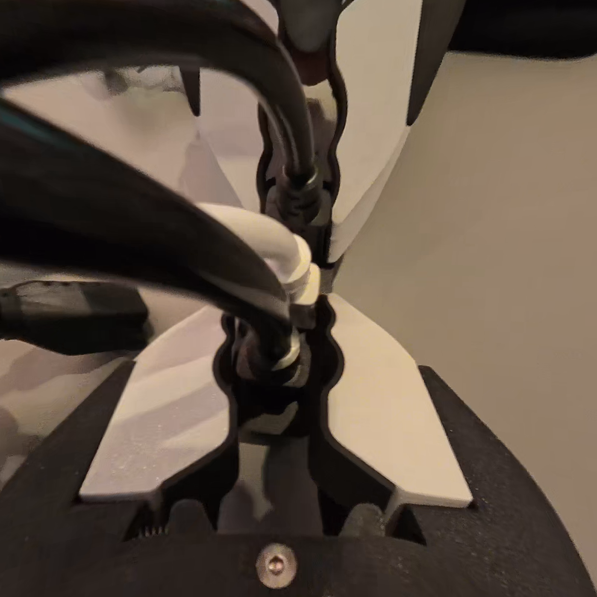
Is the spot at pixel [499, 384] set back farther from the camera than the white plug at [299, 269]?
yes

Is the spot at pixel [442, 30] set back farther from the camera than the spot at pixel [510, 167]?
no

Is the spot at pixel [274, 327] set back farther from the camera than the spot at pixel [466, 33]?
no

